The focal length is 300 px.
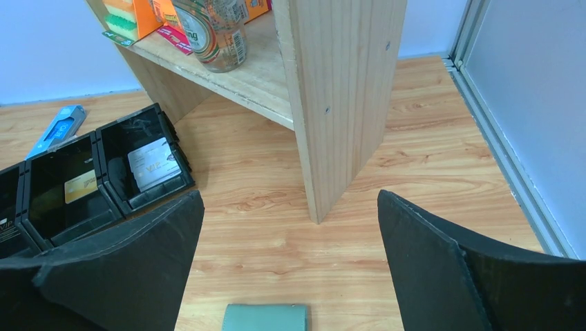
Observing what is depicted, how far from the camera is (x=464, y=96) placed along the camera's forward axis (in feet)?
1.930

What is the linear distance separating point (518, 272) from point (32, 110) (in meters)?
0.976

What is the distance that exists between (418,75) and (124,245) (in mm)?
659

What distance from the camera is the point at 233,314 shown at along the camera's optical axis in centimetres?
37.5

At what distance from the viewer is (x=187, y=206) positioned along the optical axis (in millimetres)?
130

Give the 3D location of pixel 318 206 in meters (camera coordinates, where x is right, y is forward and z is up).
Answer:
(0.039, 0.410, -0.059)

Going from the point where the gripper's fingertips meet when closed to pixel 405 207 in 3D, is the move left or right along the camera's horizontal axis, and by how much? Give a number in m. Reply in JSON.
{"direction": "right", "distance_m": 0.051}

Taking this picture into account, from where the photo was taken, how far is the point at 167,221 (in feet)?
0.357

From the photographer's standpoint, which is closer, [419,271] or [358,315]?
[419,271]

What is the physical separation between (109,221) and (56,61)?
1.559ft

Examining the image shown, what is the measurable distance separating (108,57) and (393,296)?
755mm

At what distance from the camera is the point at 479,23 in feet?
1.872

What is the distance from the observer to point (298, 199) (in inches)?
18.93

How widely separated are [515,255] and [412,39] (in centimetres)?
69.1

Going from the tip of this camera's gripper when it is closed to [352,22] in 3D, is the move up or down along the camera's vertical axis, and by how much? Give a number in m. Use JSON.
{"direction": "up", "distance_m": 0.142}

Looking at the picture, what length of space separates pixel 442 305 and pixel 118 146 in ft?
1.994

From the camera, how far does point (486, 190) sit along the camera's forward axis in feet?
1.466

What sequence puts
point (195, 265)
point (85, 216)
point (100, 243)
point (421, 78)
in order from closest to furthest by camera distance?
point (100, 243)
point (195, 265)
point (85, 216)
point (421, 78)

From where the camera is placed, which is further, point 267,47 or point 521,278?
point 267,47

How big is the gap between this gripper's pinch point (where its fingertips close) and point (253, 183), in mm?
367

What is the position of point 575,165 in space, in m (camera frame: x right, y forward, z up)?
(0.378, 0.388, -0.003)

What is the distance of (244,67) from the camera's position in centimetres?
35.3

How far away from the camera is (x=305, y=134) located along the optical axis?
0.287 meters

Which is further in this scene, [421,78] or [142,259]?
[421,78]

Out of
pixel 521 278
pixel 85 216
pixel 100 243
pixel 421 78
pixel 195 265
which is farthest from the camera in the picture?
pixel 421 78

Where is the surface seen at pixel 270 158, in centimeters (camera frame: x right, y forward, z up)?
(-3.5, 54.0, 1.0)

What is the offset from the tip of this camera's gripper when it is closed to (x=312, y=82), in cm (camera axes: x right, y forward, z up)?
(2.5, 10.4, 8.8)
